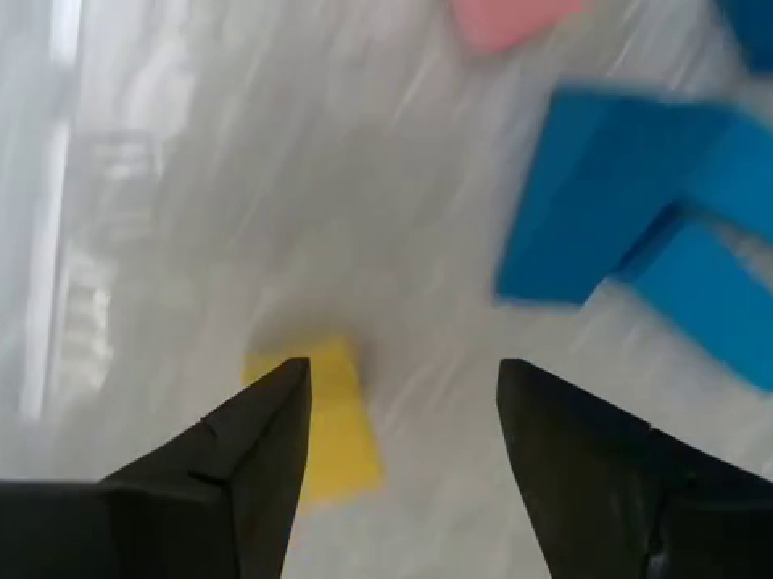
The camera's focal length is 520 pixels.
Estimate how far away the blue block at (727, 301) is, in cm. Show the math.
Real size ≈ 2.3 cm
Opposite edges: (695, 340), (750, 275)
Size in the image = √((750 - 695)² + (340 - 275)²) = 85 px
Distance = focal length × real size / size in the image = 520 × 2.3 / 85 = 14.1 cm
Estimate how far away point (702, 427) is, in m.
0.193
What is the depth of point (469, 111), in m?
0.131
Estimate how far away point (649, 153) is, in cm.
12.4
